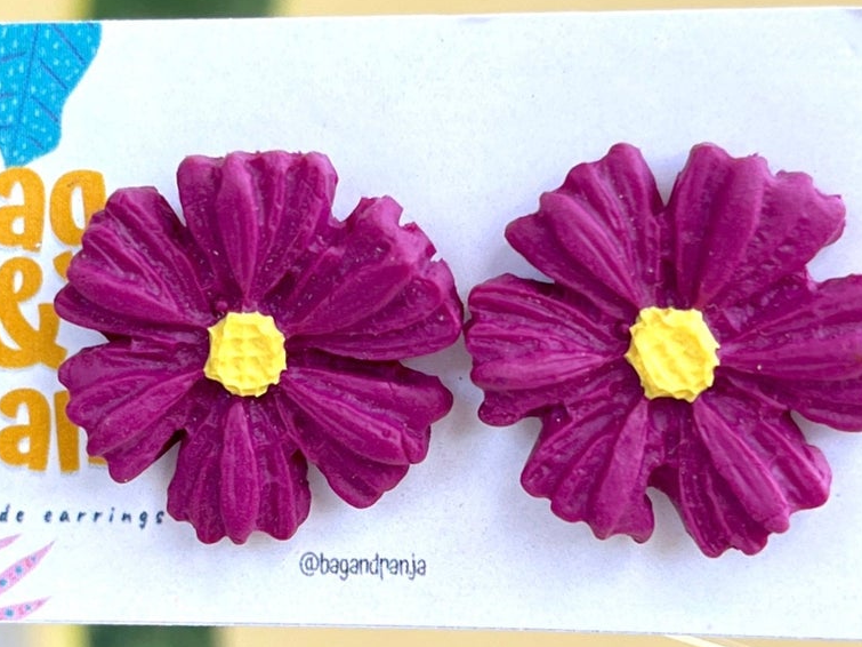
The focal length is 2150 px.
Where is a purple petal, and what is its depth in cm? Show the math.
Location: (371, 292)
Edge pixels: (273, 303), (454, 281)
Apparent span = √((454 - 273)² + (303 - 281)²) = 182 px
Actual span ≈ 1.7 cm
Depth = focal length × actual span / apparent span = 2150 × 1.7 / 182 = 20.1 cm
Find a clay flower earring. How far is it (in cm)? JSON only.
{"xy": [682, 344], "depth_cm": 19.4}
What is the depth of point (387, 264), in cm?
19.3
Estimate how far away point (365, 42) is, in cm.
19.4
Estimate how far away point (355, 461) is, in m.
0.20
